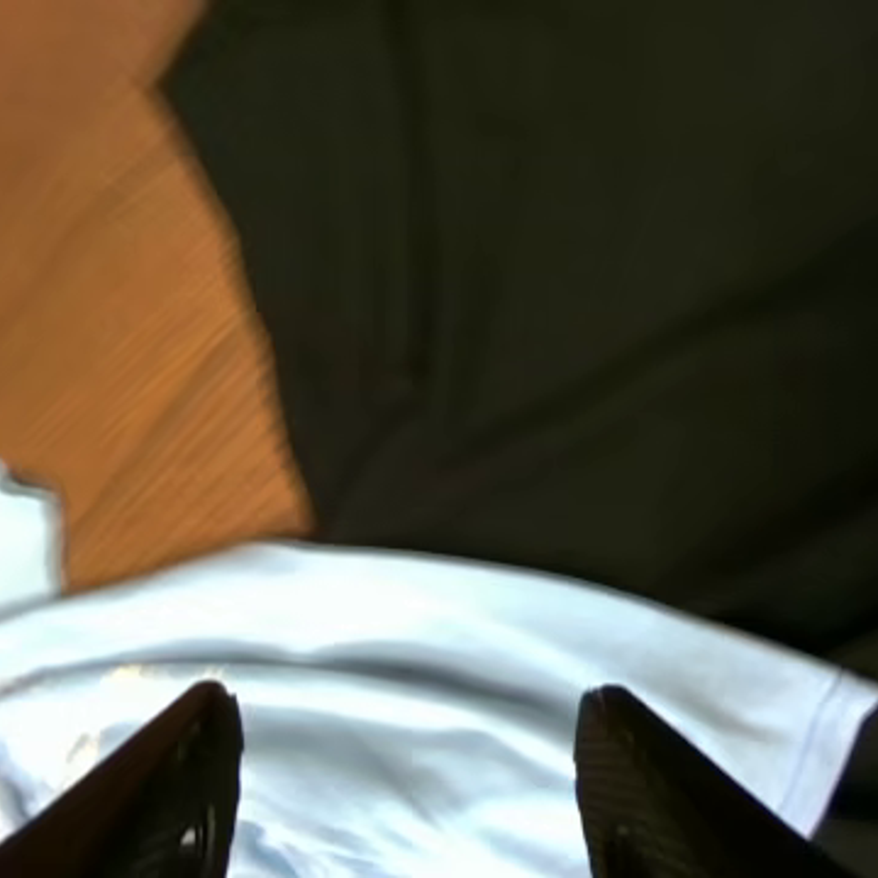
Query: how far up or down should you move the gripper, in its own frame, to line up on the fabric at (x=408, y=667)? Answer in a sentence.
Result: You'd move 19.5 centimetres down.
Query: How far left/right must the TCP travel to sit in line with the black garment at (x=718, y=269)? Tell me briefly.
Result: Should be 11.6 centimetres right.
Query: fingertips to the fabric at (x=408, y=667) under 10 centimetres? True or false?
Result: false
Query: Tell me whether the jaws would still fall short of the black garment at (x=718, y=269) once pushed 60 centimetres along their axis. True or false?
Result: false
